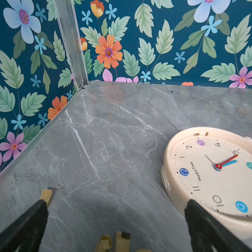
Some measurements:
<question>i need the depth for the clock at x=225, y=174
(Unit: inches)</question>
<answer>6.8in</answer>
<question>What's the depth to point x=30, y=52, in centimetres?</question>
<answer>31.0cm</answer>
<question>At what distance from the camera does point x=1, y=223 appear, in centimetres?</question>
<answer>16.8cm</answer>
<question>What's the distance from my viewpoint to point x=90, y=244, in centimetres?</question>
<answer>15.0cm</answer>
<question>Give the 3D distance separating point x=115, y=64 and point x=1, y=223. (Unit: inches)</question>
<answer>16.9in</answer>
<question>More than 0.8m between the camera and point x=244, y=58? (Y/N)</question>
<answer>N</answer>
